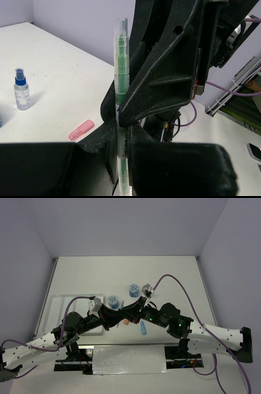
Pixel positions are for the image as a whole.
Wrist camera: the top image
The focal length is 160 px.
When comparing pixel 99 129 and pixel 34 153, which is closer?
pixel 34 153

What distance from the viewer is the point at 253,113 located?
3.004 m

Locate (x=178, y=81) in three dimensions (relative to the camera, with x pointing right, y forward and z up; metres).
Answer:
(0.038, 0.128, 0.015)

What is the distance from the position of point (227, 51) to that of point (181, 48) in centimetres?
15.8

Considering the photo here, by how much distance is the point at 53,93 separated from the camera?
0.524 m

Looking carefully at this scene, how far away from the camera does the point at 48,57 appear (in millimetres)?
645

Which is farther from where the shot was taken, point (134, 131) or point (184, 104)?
point (184, 104)

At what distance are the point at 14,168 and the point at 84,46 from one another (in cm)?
85.1

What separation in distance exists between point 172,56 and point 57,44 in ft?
2.459

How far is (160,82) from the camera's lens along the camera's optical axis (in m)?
0.118

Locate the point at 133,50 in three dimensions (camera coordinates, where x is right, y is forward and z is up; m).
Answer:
(0.003, 0.127, 0.039)

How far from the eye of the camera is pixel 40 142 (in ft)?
1.304

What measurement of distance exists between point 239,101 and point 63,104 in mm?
3621

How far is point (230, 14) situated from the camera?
175 mm

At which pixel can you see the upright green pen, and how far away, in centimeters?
(121,69), 10.1 centimeters

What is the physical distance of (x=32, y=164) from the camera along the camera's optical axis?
0.103 ft

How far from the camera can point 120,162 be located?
12.4 centimetres

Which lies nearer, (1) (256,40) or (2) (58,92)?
(2) (58,92)
